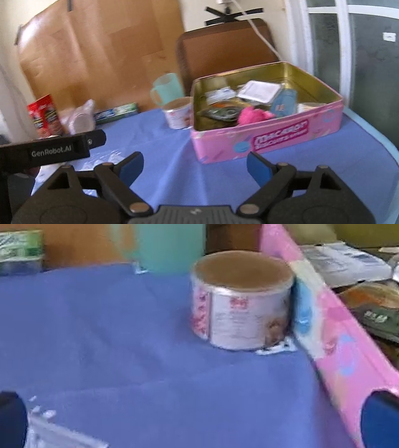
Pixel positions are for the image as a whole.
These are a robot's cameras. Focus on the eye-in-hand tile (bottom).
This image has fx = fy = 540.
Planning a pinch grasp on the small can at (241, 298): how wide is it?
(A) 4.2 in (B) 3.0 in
B
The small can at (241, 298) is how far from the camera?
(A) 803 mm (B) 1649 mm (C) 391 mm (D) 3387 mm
C
